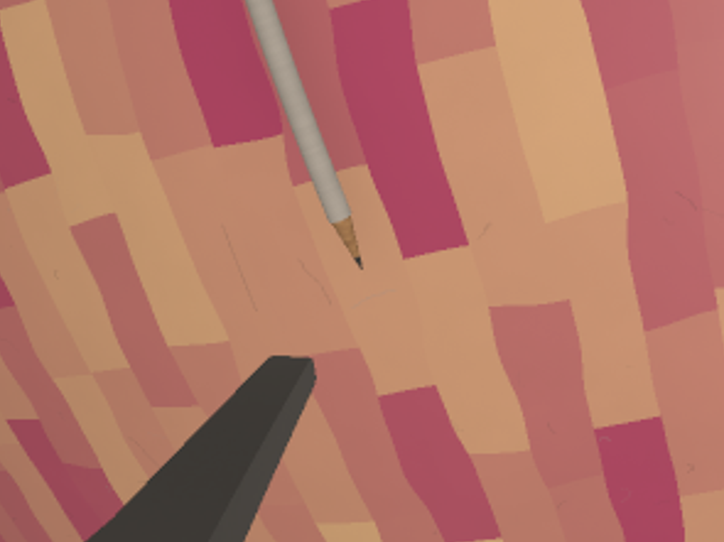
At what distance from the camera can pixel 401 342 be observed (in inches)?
11.65

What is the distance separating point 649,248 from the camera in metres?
0.25

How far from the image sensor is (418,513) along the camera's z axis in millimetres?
341

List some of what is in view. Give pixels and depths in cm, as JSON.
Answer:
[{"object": "pen", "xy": [293, 91], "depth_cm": 24.9}]

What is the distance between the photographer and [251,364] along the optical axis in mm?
321

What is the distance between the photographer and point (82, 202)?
0.31 meters

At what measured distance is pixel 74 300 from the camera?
0.33 metres

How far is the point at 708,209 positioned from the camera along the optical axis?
0.24 meters
